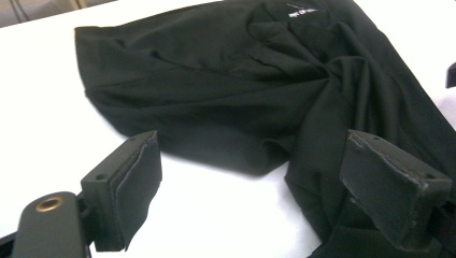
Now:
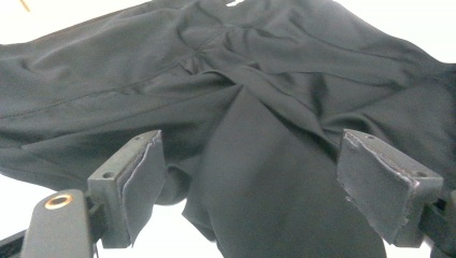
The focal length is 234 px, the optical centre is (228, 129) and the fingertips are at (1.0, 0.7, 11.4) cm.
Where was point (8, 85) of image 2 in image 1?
[113, 59]
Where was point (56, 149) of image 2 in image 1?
[171, 115]
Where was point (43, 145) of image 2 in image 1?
[159, 110]
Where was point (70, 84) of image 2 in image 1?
[161, 62]
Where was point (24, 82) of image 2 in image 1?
[125, 57]
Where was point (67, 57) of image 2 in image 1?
[154, 39]
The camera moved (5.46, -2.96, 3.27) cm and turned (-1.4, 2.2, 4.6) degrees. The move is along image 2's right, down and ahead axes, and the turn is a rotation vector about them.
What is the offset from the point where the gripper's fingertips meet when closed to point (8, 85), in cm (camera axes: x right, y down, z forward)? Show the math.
In image 1: (113, 59)
Lens distortion: small
Corrected for the turn = (113, 59) rotated by (1.4, -2.2, -4.6) degrees = (95, 61)
Parallax in x = 95 − 8 = 87 px
Pixels from centre = 95 − 228 = -133 px
Depth = (focal length × move right − pixels from centre × move ahead) / parallax = (234 × 5.46 − (-133) × 3.27) / 87 = (1277.64 − (-434.91)) / 87 = 1712.55 / 87 = 19.7 cm
Right of the camera ≈ -18.7 cm
Down from the camera ≈ -3.7 cm
Offset = (right, down, depth) − fingertips = (-18.7, -3.7, 19.7) − (1.0, 0.7, 11.4) = (-19.7, -4.4, 8.3) cm
Between the fingers? no
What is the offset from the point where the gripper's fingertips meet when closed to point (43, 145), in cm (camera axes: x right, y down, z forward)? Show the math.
In image 1: (159, 110)
Lens distortion: small
Corrected for the turn = (159, 110) rotated by (1.4, -2.2, -4.6) degrees = (147, 110)
Parallax in x = 147 − 43 = 104 px
Pixels from centre = 147 − 228 = -81 px
Depth = (focal length × move right − pixels from centre × move ahead) / parallax = (234 × 5.46 − (-81) × 3.27) / 104 = (1277.64 − (-264.87)) / 104 = 1542.51 / 104 = 14.8 cm
Right of the camera = (x − centre x) × depth / focal length = (43 − 228) × 14.8 / 234 = -11.7 cm
Down from the camera = (y − centre y) × depth / focal length = (145 − 129) × 14.8 / 234 = 1.0 cm
Offset = (right, down, depth) − fingertips = (-11.7, 1.0, 14.8) − (1.0, 0.7, 11.4) = (-12.7, 0.3, 3.4) cm
Between the fingers? no
